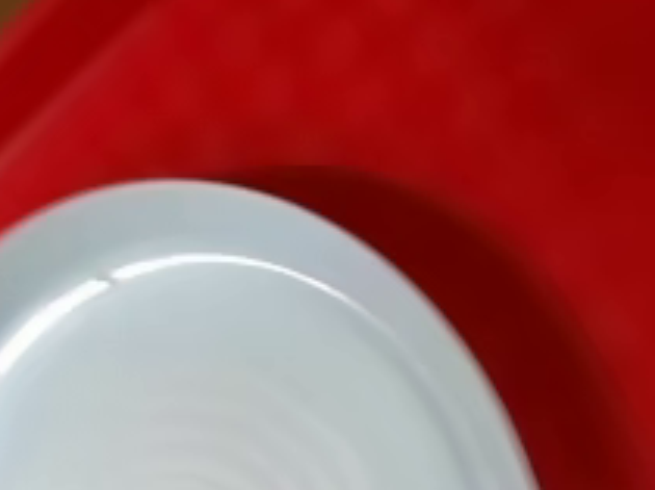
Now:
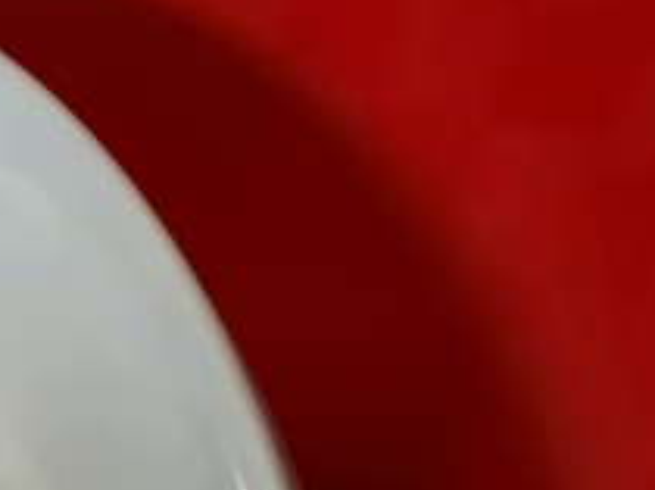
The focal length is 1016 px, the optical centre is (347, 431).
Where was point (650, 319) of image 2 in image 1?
[610, 418]
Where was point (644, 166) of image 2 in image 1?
[598, 344]
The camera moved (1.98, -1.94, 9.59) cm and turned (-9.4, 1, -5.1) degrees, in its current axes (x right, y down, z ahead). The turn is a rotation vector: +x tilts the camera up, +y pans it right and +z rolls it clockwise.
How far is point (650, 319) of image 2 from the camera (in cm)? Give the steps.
Match in image 1: (610, 418)
Lens distortion: small
Without the rotation = (610, 418) rotated by (9.4, -1, 5.1) degrees = (602, 273)
Parallax in x = 602 - 650 = -48 px
Pixels from centre = 602 - 347 = 255 px
Depth = (focal length × move right - pixels from centre × move ahead) / parallax = (1016 × 1.98 - 255 × 9.59) / (-48) = (2011.68 - 2445.45) / (-48) = -433.77 / (-48) = 9.0 cm
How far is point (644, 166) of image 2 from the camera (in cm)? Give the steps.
Match in image 1: (598, 344)
Lens distortion: small
Without the rotation = (598, 344) rotated by (9.4, -1, 5.1) degrees = (600, 196)
Parallax in x = 600 - 644 = -44 px
Pixels from centre = 600 - 347 = 253 px
Depth = (focal length × move right - pixels from centre × move ahead) / parallax = (1016 × 1.98 - 253 × 9.59) / (-44) = (2011.68 - 2426.27) / (-44) = -414.59 / (-44) = 9.4 cm
